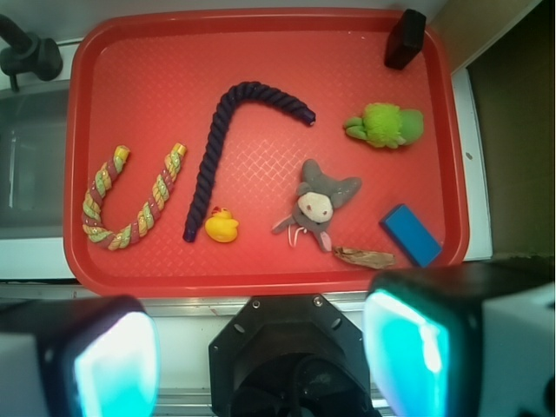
> How far does the spot at pixel <205, 197> lie from the point of view of this shot in centimeters? Digits only.
28.8
> Estimate the real-world distance between the spot at pixel <205, 197> and the spot at pixel <161, 243>. Answer in centimeters. Digits only.
6.6
> Tell me the distance from the camera to the spot at pixel <161, 243>. Answer in centimeters. Digits only.
29.2
